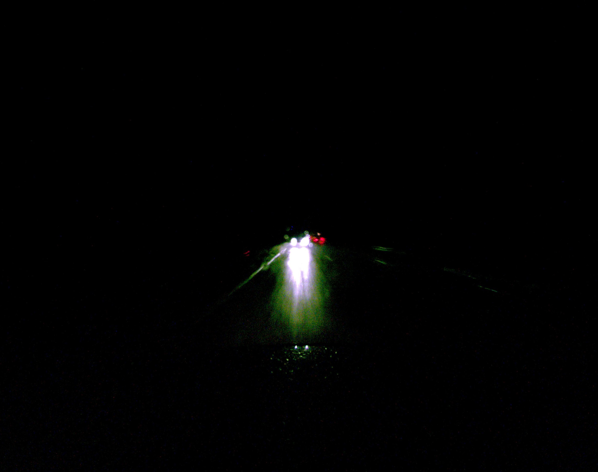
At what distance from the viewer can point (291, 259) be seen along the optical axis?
15.2 metres

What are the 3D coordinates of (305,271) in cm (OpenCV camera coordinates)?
(25, 153, 983)

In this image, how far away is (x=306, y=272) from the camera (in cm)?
967

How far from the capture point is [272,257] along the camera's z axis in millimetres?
15216

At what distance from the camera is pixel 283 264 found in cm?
1246

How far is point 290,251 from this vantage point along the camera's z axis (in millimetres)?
23596

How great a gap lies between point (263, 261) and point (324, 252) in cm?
1044

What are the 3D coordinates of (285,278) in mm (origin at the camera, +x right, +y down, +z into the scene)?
(-586, 1625, 8586)

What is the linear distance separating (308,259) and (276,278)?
258 inches

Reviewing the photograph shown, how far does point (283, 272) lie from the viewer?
10.0 meters

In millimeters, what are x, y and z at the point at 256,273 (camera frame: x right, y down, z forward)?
(-1916, 1534, 9207)

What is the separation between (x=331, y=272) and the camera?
368 inches

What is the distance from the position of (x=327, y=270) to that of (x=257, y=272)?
326cm

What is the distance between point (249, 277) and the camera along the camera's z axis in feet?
27.3

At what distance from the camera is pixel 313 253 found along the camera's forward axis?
2066 centimetres
